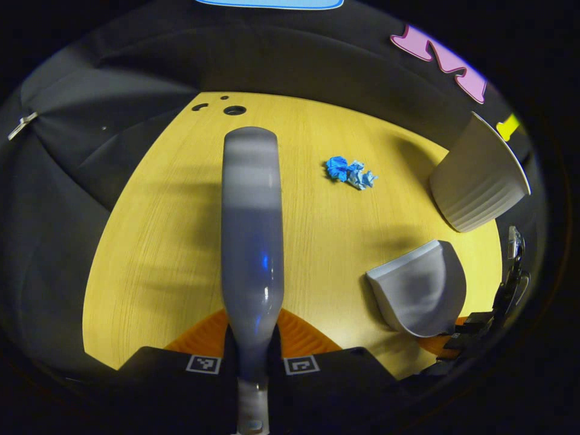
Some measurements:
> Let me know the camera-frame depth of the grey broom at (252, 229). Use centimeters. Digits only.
10.6
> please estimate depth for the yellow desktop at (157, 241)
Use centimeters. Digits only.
21.0
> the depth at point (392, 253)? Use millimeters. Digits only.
279
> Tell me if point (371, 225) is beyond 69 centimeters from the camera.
no
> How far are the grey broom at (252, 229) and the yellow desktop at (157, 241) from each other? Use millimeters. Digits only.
187
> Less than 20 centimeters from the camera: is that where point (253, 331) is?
yes
